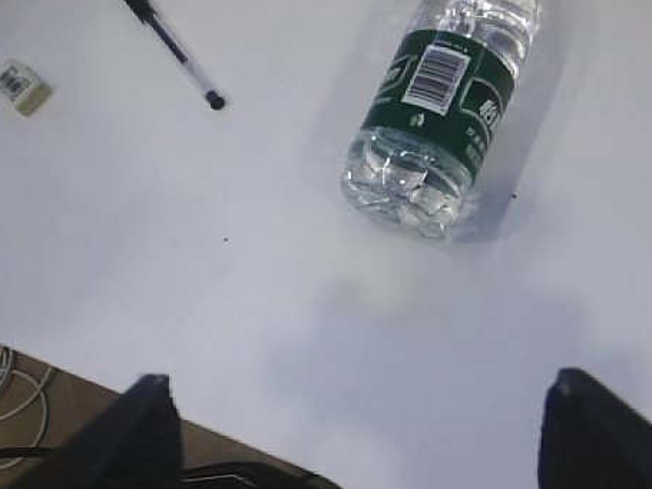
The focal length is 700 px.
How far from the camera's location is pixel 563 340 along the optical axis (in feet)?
1.047

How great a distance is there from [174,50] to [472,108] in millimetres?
204

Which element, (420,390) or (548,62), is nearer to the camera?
(420,390)

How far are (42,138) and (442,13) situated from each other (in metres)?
0.256

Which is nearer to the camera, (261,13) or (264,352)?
(264,352)

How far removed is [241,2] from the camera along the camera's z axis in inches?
17.19

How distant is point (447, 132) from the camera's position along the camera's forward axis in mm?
309

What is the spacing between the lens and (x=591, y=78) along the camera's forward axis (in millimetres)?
360

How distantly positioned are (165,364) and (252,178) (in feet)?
0.360

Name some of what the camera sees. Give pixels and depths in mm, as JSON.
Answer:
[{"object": "bottle", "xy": [453, 86], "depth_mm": 313}, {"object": "white table", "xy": [646, 244], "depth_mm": 324}]

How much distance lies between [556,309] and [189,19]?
282 mm

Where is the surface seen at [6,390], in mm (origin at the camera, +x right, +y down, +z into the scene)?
(-553, 254, 1262)

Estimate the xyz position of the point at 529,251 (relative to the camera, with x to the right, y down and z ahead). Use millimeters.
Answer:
(99, 3, 337)

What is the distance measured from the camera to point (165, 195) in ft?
1.323

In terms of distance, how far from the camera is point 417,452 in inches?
12.62

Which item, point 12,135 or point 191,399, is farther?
point 12,135

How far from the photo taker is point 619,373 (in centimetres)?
30.8

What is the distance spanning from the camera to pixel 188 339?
370mm
